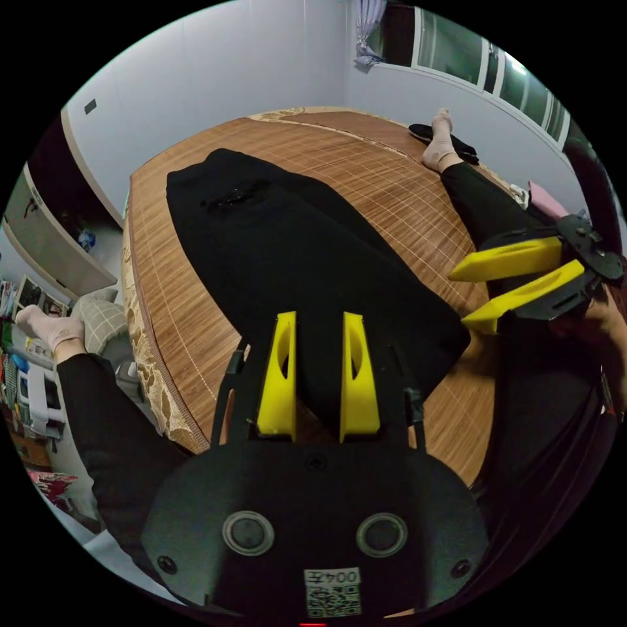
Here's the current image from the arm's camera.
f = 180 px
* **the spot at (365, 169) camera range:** 0.431 m
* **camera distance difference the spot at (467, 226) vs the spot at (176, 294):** 0.098 m
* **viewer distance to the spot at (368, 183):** 0.397 m
